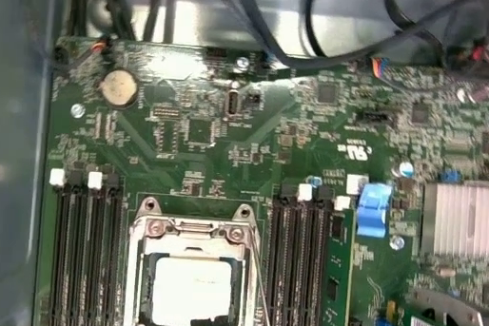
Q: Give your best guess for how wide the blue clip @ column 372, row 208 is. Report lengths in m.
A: 0.019 metres
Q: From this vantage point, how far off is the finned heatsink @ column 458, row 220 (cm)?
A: 21.5 centimetres
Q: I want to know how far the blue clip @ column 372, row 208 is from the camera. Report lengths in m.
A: 0.220 metres
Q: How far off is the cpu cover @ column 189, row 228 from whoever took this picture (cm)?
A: 21.5 centimetres
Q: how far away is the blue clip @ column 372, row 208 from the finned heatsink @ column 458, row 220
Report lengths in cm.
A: 4.8 centimetres
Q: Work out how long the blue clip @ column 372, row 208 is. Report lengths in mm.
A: 32 millimetres
